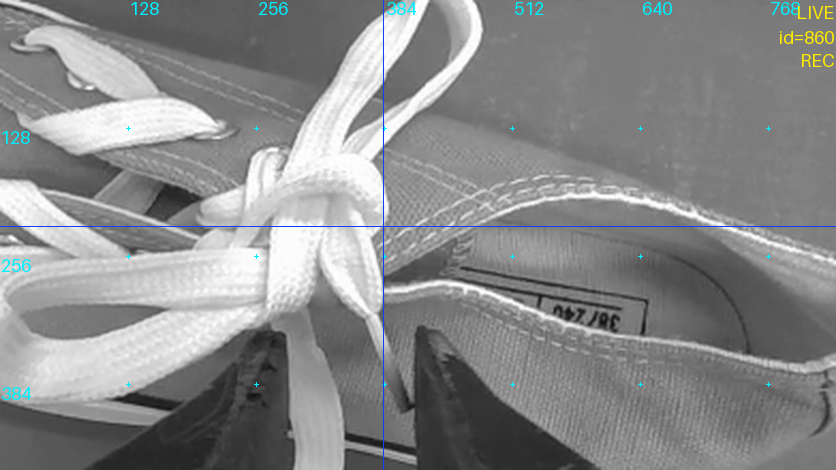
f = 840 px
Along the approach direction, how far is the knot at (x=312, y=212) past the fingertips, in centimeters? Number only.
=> 1.3
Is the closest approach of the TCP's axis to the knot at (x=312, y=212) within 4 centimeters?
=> Yes.
